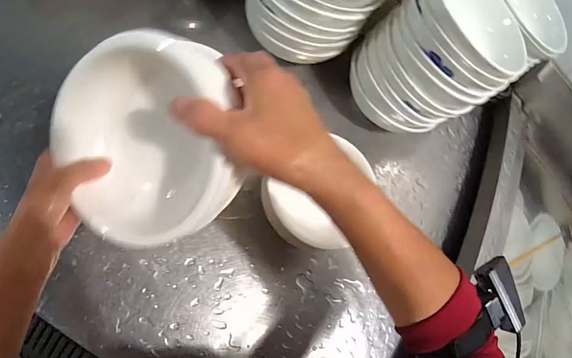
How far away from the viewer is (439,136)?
0.670m

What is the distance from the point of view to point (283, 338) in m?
0.484

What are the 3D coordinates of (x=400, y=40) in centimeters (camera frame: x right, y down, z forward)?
(15.0, -17.7, 45.1)

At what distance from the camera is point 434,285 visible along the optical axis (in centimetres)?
26.9

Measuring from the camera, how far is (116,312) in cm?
42.5

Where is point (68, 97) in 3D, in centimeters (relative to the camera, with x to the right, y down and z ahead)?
(-18.1, -7.5, 28.2)

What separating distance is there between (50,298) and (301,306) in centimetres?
34.1

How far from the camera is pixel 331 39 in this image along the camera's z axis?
0.520 meters

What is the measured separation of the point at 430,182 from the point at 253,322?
382mm

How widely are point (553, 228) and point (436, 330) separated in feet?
2.121

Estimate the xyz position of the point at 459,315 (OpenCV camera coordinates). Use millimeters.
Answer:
(144, 103, 270)

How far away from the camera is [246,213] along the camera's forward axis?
508 mm

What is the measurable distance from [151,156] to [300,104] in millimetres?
151

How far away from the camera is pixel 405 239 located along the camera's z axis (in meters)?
0.263

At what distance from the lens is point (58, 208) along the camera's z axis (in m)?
0.287

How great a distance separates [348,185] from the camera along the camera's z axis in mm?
253
